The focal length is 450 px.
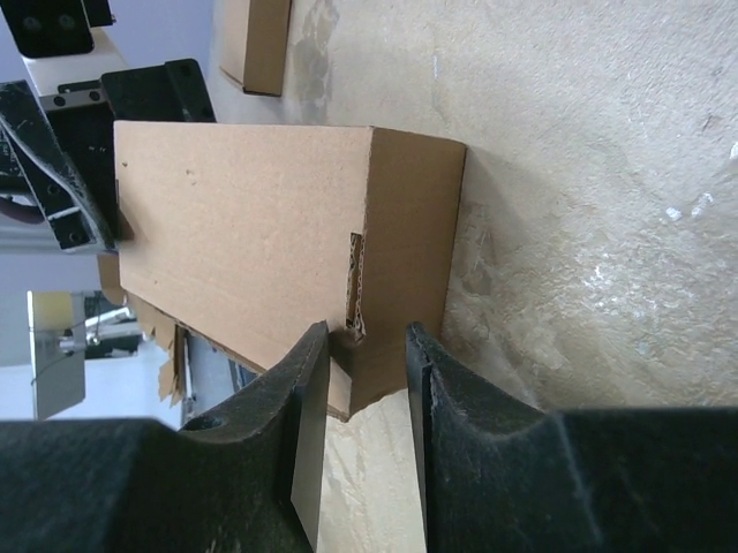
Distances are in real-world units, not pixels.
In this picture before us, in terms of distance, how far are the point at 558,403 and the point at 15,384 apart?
2331mm

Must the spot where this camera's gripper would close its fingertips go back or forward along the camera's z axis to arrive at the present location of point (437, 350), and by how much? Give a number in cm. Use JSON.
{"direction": "back", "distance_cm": 3.7}

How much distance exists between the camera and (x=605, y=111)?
11.4 centimetres

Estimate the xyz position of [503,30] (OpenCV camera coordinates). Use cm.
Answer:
(4.1, -8.2, 14.5)

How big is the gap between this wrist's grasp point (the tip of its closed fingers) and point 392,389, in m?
0.026

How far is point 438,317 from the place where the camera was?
17.5 centimetres

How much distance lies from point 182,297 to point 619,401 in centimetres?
18.8

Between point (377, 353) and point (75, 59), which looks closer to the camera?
point (377, 353)

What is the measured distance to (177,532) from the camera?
0.124 ft

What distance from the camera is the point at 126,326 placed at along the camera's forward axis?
183.8cm

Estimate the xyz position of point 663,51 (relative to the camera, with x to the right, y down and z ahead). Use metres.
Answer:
(0.065, -0.052, 0.101)

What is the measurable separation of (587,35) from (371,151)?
0.211ft

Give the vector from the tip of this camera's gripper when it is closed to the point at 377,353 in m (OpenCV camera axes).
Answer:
(0.001, 0.007, 0.000)

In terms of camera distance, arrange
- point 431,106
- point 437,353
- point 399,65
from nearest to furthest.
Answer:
point 437,353 < point 431,106 < point 399,65

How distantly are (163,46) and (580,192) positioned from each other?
0.834 m

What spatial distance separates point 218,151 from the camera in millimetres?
180

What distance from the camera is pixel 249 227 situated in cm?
17.2

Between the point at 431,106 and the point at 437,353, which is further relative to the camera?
the point at 431,106

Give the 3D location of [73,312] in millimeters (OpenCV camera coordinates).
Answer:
(-970, 97, 1432)

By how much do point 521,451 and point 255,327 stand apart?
14.9cm

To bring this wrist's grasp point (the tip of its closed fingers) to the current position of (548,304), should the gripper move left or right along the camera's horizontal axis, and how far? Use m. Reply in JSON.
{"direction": "right", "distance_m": 0.051}

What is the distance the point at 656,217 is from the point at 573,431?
9.0cm

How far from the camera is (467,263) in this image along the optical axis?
0.165 m

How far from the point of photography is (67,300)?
141.4 cm

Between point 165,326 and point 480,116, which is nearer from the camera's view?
point 480,116

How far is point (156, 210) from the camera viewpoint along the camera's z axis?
22.5cm

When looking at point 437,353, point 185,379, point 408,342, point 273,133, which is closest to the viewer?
point 437,353
